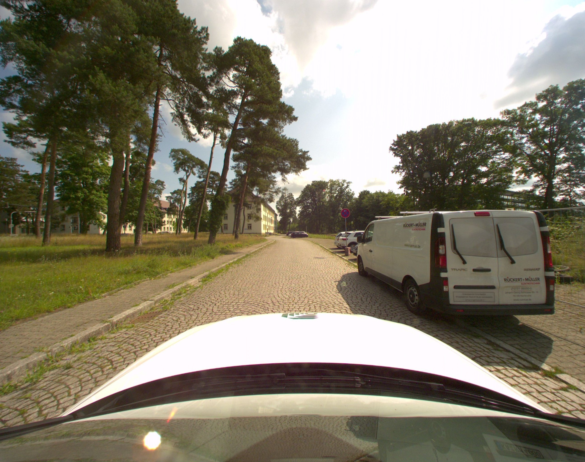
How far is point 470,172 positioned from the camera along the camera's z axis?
45.2 metres

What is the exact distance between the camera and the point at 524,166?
143 feet

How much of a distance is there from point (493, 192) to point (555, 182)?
8072 mm

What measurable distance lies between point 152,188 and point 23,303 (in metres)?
75.5

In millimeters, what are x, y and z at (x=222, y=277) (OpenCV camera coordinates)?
(-2637, 1657, 7754)

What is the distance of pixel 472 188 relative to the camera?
4818 cm

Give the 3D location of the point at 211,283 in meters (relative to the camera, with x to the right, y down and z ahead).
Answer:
(-2.64, 1.65, 6.77)

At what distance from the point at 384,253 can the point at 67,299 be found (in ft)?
23.6

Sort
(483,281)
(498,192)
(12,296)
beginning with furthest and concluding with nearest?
(498,192)
(12,296)
(483,281)

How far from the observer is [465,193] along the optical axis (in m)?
53.0

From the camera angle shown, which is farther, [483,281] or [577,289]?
[577,289]

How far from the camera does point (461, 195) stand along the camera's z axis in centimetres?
4617

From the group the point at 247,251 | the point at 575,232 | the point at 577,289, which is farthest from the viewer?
the point at 247,251

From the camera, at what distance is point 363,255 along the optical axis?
7259 millimetres

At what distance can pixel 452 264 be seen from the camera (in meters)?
3.53

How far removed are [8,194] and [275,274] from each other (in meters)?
76.1

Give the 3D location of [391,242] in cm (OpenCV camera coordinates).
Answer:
(222, 29, 513)

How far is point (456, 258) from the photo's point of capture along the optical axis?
3.53 m

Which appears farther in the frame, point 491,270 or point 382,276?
point 382,276

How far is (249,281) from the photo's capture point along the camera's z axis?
22.5ft

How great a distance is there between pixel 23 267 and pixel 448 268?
43.6ft

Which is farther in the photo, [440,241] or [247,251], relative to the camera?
[247,251]

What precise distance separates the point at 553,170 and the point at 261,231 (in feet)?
225
